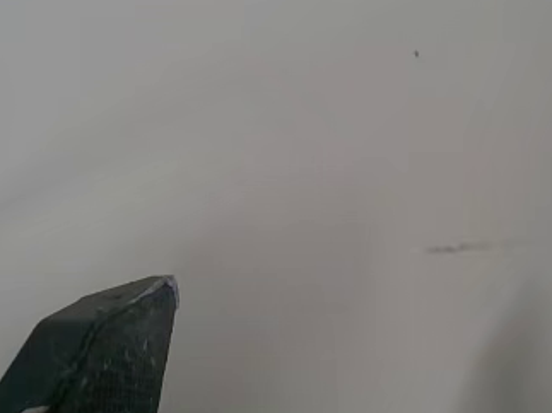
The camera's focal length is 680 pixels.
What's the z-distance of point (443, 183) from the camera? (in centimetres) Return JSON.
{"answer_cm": 15.0}
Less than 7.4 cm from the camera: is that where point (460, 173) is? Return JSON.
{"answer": false}
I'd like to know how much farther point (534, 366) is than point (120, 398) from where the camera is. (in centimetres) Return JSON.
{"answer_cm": 5.5}
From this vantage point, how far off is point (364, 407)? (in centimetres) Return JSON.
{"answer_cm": 12.5}
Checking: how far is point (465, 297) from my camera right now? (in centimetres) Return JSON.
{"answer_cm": 13.9}
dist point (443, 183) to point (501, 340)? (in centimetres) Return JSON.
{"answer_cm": 3.7}
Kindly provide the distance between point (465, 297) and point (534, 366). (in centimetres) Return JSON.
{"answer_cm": 2.0}
